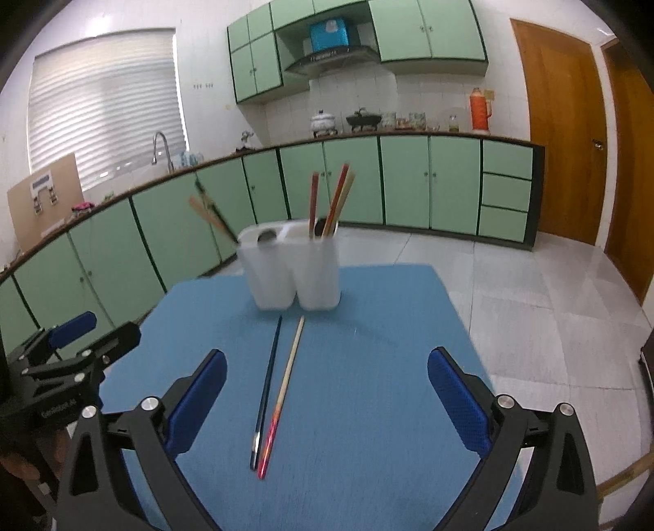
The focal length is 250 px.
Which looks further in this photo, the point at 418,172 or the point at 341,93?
the point at 341,93

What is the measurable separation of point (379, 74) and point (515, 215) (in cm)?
165.5

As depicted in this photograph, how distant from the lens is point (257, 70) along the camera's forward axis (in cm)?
170.9

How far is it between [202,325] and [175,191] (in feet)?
4.335

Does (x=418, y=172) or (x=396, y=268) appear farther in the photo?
(x=418, y=172)

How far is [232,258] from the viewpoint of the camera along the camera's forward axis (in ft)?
6.092

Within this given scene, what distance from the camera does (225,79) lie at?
1.797m

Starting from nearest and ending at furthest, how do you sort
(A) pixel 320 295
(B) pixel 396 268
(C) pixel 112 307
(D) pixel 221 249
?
(A) pixel 320 295 < (B) pixel 396 268 < (C) pixel 112 307 < (D) pixel 221 249

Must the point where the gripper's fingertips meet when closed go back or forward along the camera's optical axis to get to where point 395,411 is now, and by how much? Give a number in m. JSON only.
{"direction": "forward", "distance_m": 0.097}

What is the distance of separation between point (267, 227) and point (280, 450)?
0.320 m

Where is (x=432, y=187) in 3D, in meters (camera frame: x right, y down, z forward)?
(0.735, -0.635, 1.565)

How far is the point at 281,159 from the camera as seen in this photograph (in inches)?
80.77

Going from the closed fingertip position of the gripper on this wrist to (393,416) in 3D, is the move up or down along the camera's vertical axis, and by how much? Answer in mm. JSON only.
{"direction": "down", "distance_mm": 104}

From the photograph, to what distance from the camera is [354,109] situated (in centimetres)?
197.4

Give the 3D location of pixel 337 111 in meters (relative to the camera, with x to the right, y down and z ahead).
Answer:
(0.103, -1.625, 2.056)

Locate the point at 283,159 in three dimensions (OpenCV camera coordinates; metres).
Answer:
(-0.385, -1.060, 2.038)

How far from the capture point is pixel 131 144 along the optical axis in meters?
1.277

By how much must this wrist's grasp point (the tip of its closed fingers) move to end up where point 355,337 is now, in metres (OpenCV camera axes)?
(0.037, 0.042, 0.202)

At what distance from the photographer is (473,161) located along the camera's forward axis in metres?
1.316

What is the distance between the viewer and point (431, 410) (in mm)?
219

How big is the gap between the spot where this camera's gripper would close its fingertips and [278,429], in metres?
0.162

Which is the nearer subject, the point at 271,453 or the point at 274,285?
the point at 271,453

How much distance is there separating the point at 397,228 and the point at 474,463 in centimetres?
186.7

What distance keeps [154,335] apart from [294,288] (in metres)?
0.283

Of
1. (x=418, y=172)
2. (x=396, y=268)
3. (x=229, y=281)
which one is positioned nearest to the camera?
(x=396, y=268)

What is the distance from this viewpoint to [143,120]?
129.2 centimetres

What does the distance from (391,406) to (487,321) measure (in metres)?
0.971
